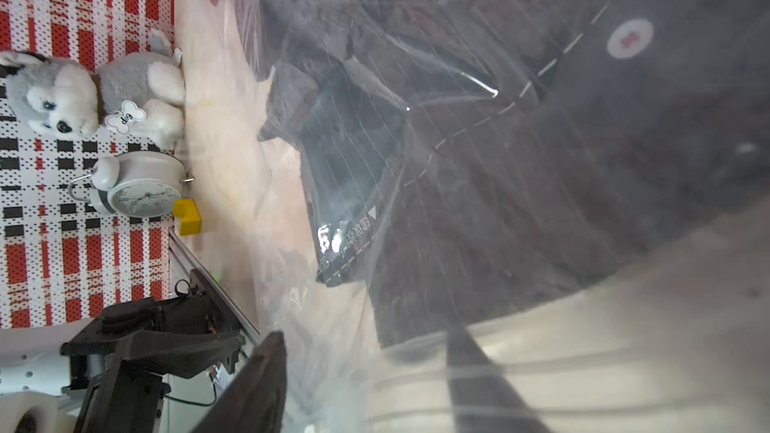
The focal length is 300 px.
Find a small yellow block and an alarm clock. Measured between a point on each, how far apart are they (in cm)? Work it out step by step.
Small yellow block: at (187, 222), depth ≈ 49.4 cm
Alarm clock: at (137, 181), depth ≈ 46.8 cm
Difference across the image ≈ 9.0 cm
Depth difference = 49.4 - 46.8 = 2.6 cm
Straight-line distance = √(difference across the image² + depth difference²) = √(9.0² + 2.6²) = 9.4 cm
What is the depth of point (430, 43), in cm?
12.3
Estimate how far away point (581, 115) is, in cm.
10.2
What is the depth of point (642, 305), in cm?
10.8
